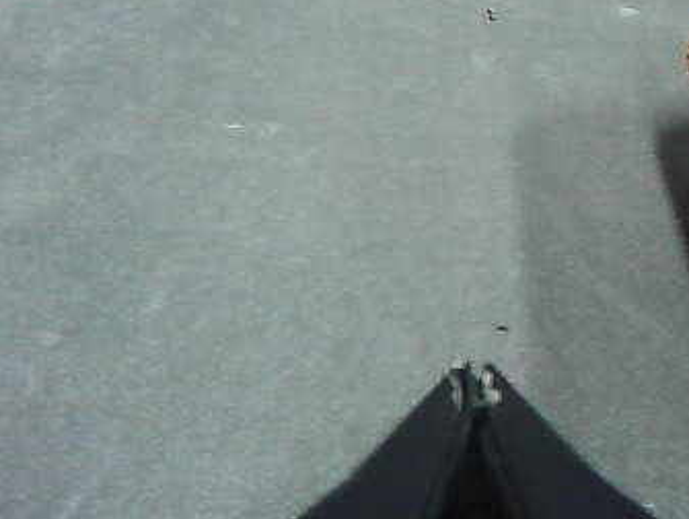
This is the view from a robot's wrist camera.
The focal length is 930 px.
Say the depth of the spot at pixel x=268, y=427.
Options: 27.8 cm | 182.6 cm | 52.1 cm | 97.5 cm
27.8 cm

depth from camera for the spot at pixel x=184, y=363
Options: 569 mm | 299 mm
299 mm

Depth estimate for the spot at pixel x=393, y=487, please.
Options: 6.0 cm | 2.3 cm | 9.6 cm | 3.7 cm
9.6 cm

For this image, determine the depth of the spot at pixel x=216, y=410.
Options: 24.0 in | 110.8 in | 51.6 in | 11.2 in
11.2 in

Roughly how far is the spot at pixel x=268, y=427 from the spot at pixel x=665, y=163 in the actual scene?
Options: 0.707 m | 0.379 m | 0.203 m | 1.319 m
0.203 m

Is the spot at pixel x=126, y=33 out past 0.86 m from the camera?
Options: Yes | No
No

